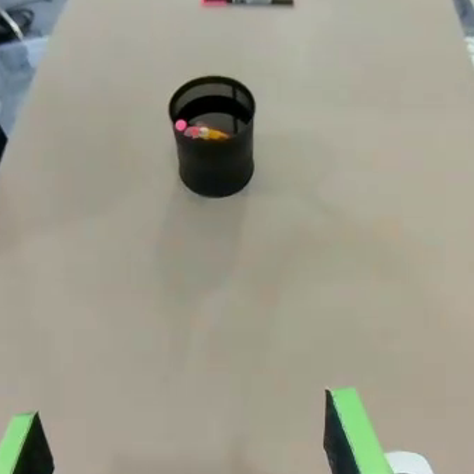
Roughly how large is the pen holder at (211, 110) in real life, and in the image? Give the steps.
Actual size ~ 12.3 cm
Opposite edges: (212, 76), (212, 196)
Apparent size = 196 - 76 = 120 px
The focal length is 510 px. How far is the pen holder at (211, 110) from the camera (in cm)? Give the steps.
Depth = focal length * actual size / apparent size = 510 * 12.3 / 120 = 52.3 cm
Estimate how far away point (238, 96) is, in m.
0.484
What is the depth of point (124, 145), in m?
0.578
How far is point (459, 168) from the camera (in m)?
0.526
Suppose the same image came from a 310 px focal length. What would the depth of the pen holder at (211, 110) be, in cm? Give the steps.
Depth = focal length * actual size / apparent size = 310 * 12.3 / 120 = 31.8 cm
